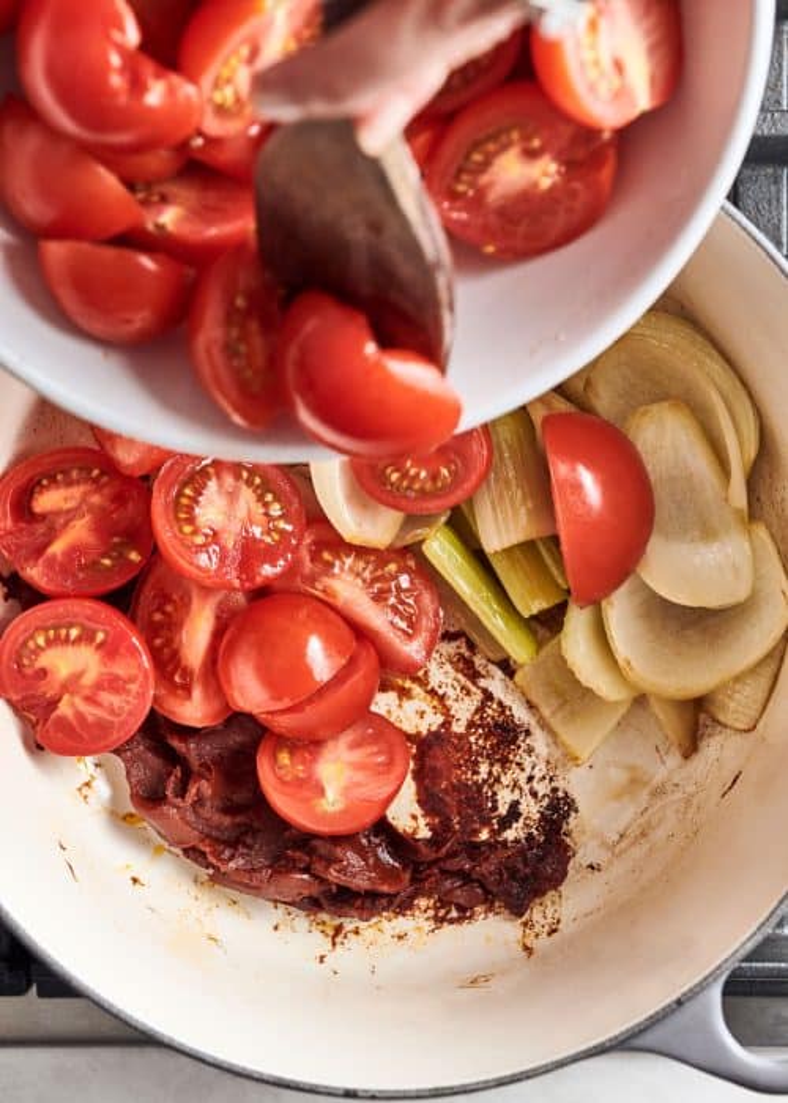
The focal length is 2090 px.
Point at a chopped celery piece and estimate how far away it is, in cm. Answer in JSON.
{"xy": [514, 487], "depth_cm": 65.4}
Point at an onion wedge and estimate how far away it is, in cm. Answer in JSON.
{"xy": [689, 514], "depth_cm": 65.0}
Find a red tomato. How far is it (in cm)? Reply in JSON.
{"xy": [519, 174], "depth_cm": 53.8}
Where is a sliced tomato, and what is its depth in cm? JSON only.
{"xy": [598, 501], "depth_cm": 62.9}
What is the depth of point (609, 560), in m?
0.635
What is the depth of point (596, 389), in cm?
66.0
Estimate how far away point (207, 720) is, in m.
0.656
